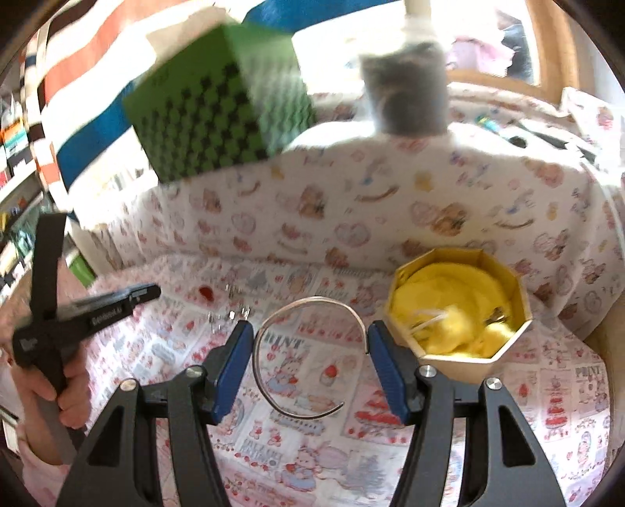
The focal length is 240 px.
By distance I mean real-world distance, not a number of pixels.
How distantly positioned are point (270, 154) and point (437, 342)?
0.19m

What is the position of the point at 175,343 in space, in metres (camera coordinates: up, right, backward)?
(-0.093, -0.156, -0.233)

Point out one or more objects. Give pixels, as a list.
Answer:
- yellow-lined box [459,306]
- silver bangle [296,351]

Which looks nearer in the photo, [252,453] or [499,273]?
[252,453]

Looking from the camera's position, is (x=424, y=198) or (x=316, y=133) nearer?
(x=424, y=198)

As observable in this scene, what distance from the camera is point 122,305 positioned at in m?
0.14

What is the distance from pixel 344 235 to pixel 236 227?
13.8 centimetres

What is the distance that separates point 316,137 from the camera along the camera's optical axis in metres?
0.20

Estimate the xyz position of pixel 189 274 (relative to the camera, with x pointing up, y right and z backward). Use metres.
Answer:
(-0.017, -0.183, -0.326)

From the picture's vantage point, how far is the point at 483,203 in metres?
0.15

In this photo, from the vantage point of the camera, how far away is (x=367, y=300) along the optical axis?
230mm

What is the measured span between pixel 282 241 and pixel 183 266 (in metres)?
0.18

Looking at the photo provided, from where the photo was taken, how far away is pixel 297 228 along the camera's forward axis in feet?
0.84

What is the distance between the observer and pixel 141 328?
0.26 m

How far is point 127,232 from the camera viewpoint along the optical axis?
416 millimetres

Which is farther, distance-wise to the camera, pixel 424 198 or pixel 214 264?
pixel 214 264

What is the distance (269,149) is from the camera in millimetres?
179

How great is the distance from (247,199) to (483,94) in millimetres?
301
